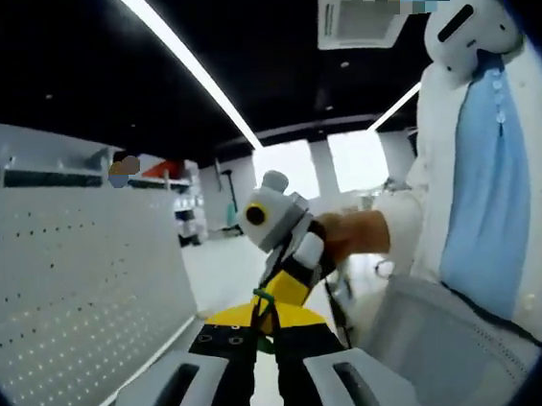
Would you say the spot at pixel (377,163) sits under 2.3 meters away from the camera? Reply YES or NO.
NO
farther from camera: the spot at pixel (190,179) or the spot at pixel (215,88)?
The spot at pixel (190,179)
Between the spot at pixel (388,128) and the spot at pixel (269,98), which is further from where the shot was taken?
The spot at pixel (388,128)
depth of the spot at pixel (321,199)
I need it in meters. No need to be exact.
5.4 meters
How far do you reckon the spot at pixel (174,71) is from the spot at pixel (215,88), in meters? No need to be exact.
0.6 meters
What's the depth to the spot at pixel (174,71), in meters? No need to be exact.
1.9 meters
